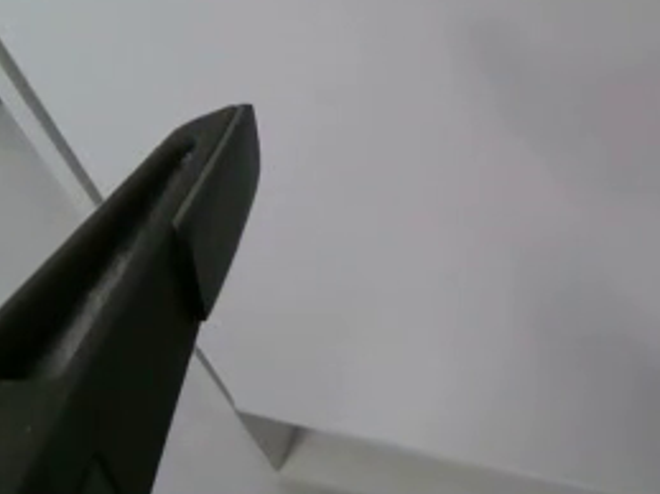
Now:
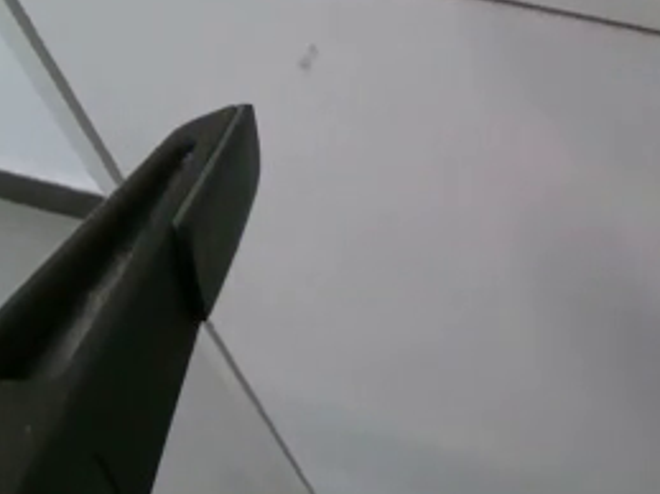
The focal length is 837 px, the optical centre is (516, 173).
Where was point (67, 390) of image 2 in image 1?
on the gripper
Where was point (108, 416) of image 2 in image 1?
on the gripper
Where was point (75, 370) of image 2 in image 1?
on the gripper
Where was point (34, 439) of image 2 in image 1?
on the gripper
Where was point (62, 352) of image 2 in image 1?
on the gripper
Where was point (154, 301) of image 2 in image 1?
on the gripper
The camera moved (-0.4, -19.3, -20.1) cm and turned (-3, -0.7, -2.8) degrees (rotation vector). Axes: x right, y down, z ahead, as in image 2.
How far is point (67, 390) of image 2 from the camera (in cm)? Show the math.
Match in image 1: it moves with the camera, so can't triangulate
Depth by eye ~ 7.4 cm
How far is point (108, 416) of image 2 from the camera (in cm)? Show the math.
Match in image 1: it moves with the camera, so can't triangulate
Depth by eye ~ 8.0 cm
